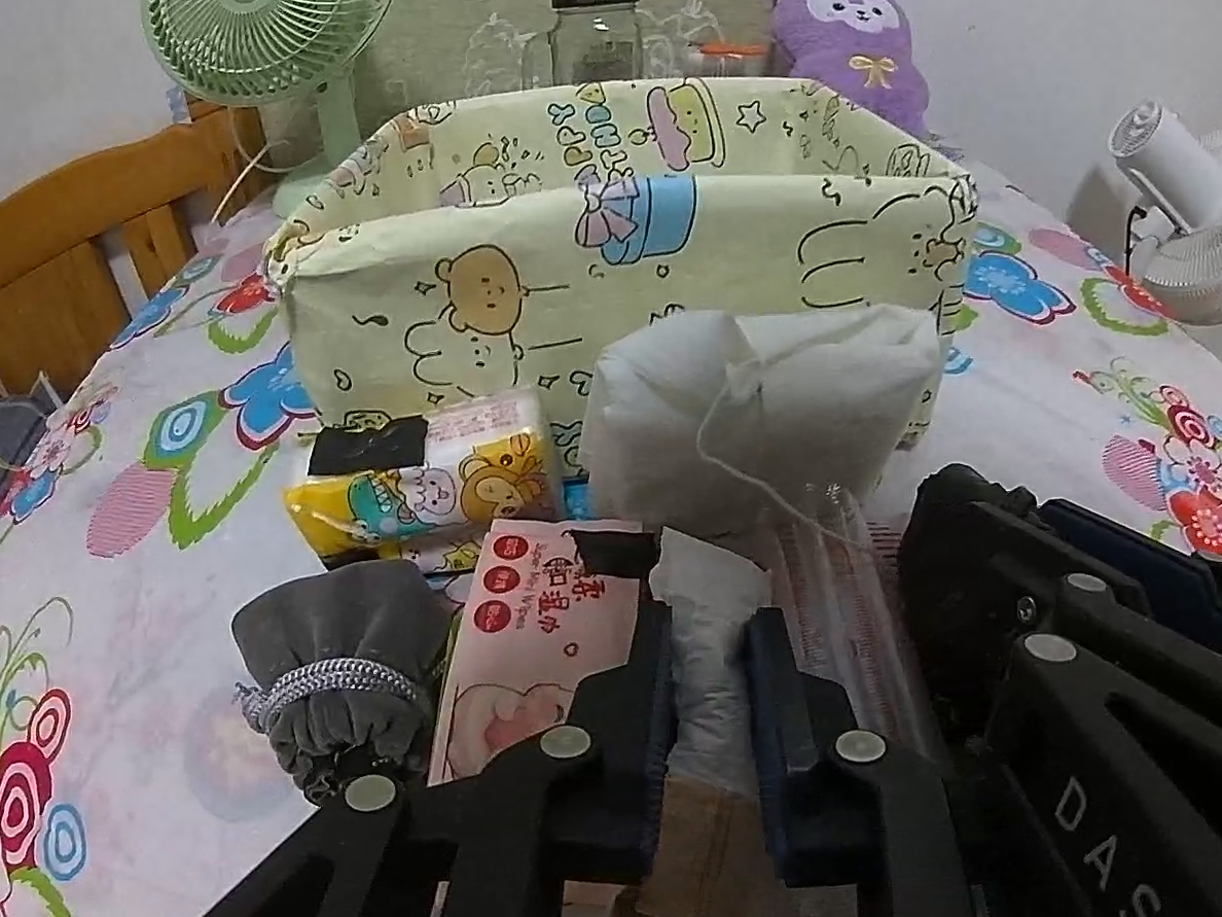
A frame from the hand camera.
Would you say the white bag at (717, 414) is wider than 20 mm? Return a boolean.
True
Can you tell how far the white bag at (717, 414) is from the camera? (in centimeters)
13.0 cm.
